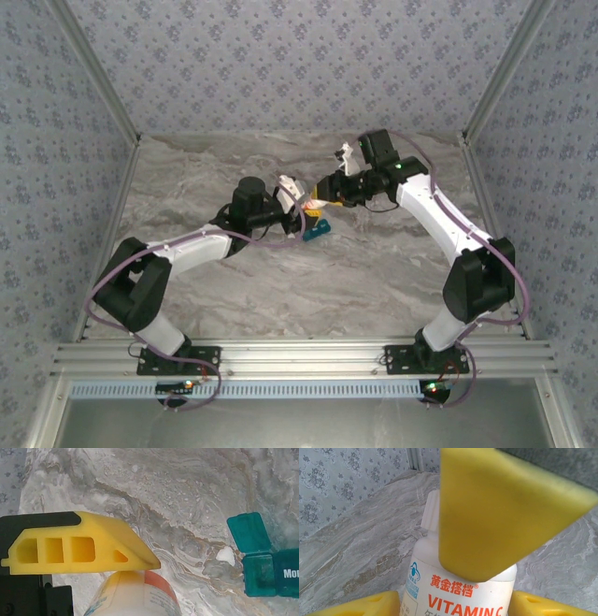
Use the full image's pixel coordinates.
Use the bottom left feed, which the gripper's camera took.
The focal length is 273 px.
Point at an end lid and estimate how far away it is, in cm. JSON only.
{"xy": [248, 532], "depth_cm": 23.2}
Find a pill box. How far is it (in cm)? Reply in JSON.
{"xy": [289, 574], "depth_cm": 22.3}
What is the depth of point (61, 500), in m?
0.513
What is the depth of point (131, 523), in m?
0.385
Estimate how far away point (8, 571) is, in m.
0.120
